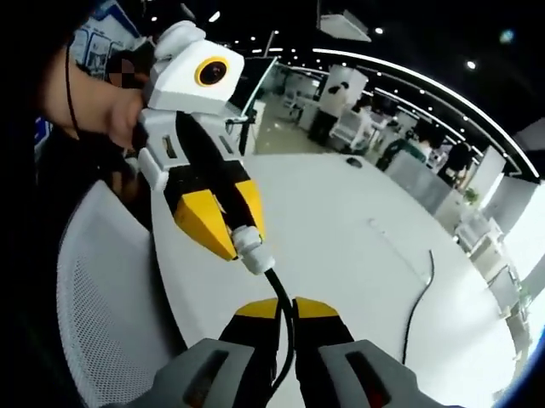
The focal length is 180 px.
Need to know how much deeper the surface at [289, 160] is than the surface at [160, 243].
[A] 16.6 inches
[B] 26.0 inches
A
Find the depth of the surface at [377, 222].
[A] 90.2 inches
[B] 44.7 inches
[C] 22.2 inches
C
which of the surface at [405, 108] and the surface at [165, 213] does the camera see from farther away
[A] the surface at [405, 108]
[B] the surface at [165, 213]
A
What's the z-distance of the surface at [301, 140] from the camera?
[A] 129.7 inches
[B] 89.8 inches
A
